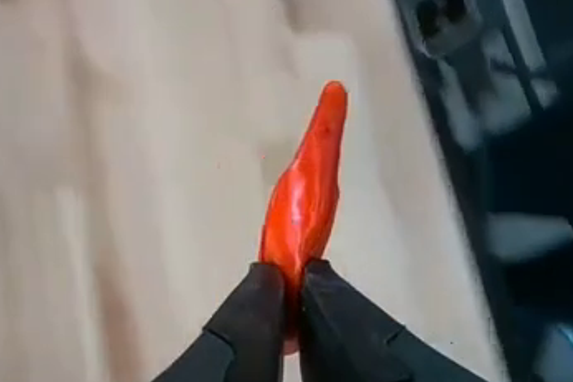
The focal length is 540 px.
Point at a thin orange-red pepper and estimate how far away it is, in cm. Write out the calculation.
Position in the image: (308, 192)
Opposite edges: (269, 199), (333, 215)
Size in the image = √((333 - 269)² + (215 - 199)²) = 66 px
Real size ≈ 1.4 cm
Depth = focal length × real size / size in the image = 540 × 1.4 / 66 = 11.5 cm
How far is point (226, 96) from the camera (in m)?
0.28
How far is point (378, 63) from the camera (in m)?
0.34
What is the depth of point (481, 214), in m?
0.34
